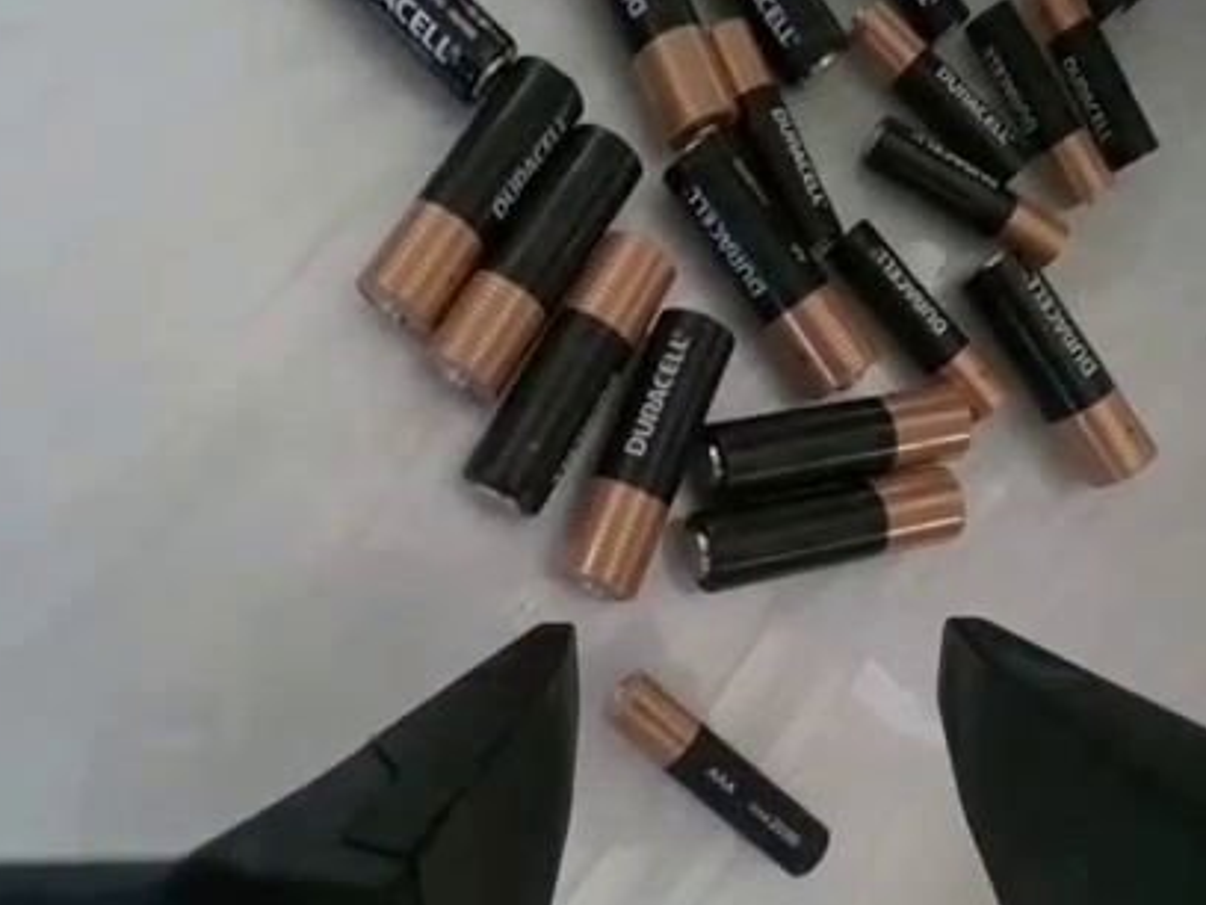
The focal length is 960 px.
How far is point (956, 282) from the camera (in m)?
0.187
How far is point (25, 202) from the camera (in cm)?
14.3
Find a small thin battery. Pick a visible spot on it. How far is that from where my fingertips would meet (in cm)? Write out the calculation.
Where the fingertips would meet: pixel (750, 672), depth ≈ 10.9 cm
Small thin battery: pixel (722, 773), depth ≈ 15.5 cm
Forward = object depth - fingertip depth = 15.5 - 10.9 = 4.6 cm
Right of the fingertips ≈ 0.0 cm
Down from the fingertips ≈ 2.4 cm
Total distance = √(forward² + right² + down²) = √(4.6² + 0.0² + 2.4²) = 5.2 cm
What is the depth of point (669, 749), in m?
0.154
